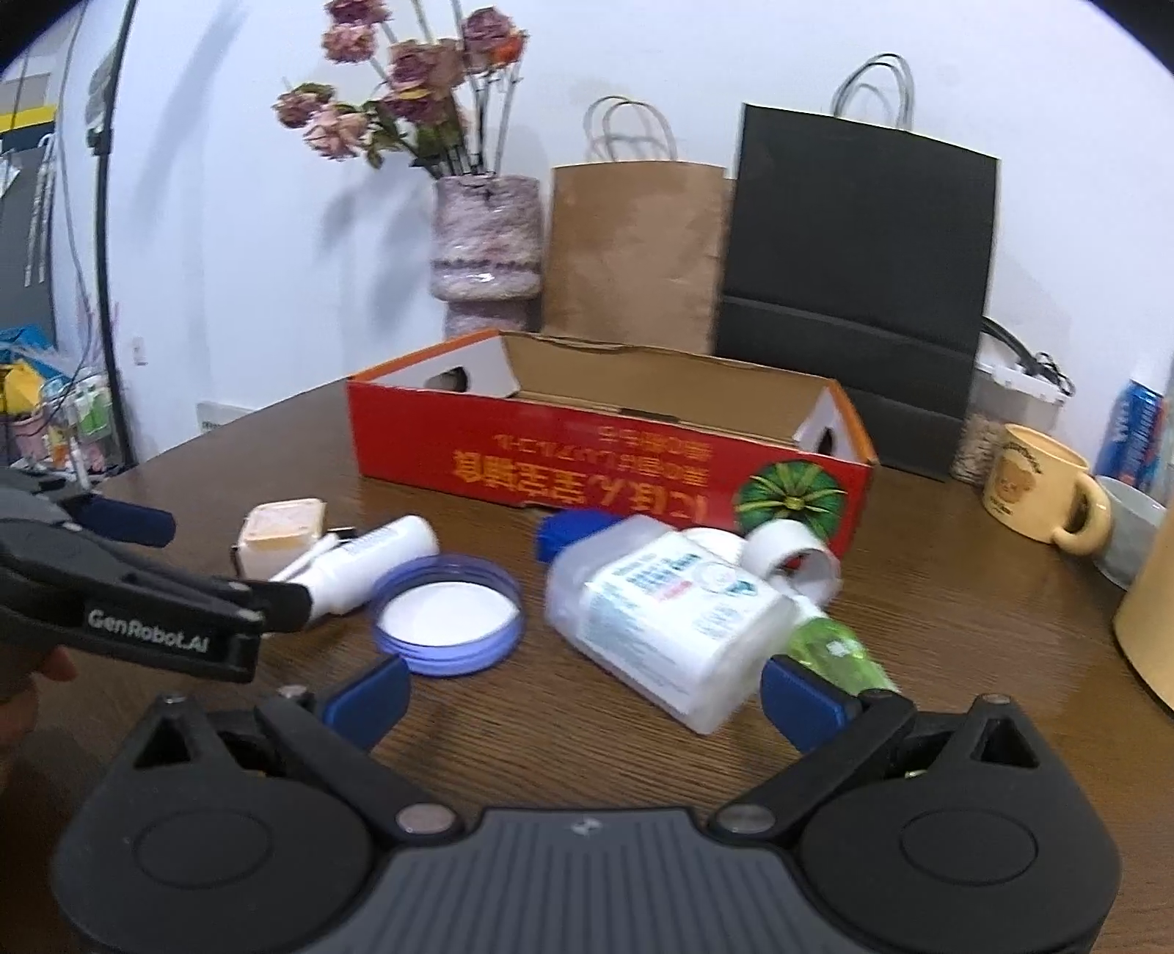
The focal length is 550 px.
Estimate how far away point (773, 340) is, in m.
0.474
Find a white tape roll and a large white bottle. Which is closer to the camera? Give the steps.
White tape roll: at (797, 558), depth ≈ 24.2 cm
Large white bottle: at (668, 617), depth ≈ 18.9 cm
Depths: 18.9 < 24.2
Answer: large white bottle
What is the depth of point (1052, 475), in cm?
33.4
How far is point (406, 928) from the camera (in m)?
0.038
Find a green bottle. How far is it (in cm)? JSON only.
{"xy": [837, 654], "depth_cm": 19.1}
